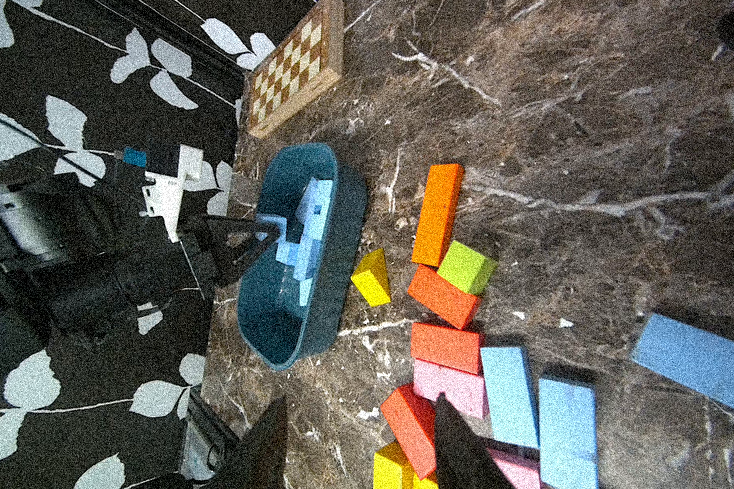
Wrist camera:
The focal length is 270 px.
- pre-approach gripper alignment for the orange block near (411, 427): Right by 4 cm / down by 14 cm
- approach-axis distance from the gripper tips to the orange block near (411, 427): 8 cm
